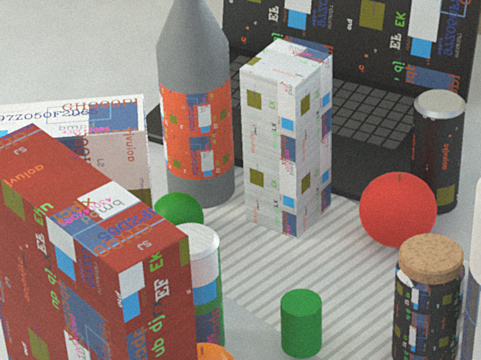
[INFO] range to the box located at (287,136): 1.3 metres.
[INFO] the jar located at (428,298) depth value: 1.1 metres.
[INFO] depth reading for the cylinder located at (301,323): 1.2 metres.
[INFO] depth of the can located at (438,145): 1.3 metres.
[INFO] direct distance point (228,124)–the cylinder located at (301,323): 0.3 metres.
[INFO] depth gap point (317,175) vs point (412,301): 0.2 metres.
